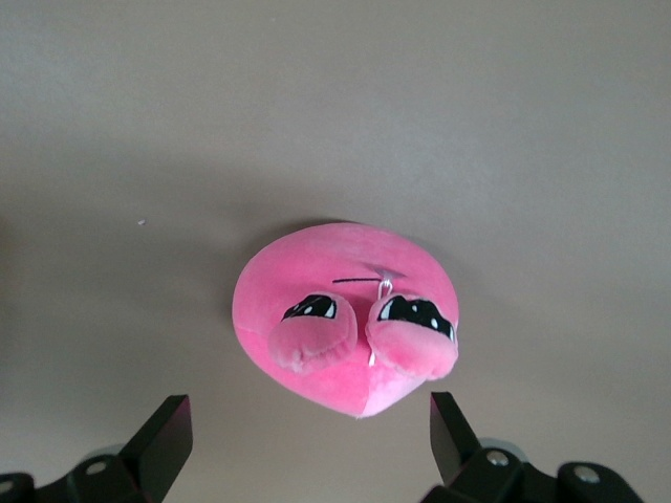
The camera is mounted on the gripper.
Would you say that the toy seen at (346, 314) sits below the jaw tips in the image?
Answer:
no
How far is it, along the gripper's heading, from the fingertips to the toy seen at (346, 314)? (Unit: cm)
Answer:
7.6
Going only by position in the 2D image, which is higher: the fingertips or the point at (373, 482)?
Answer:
the fingertips
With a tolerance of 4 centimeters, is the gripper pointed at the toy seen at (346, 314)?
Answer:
yes
